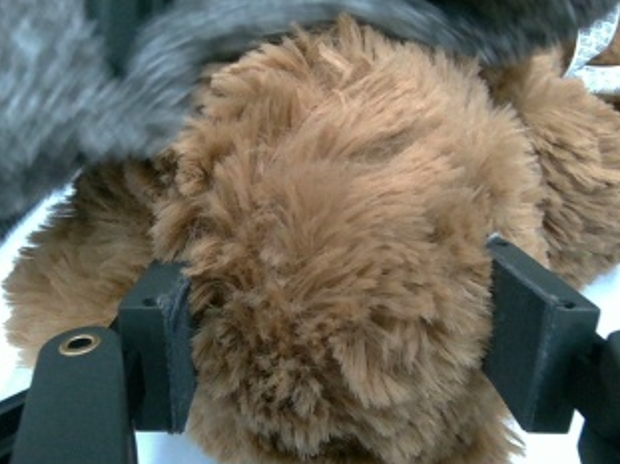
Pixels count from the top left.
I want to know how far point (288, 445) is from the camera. 3.3 inches
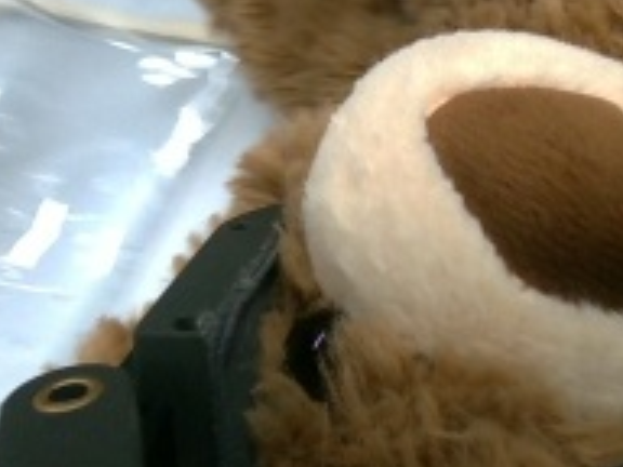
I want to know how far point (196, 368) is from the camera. 3.0 inches
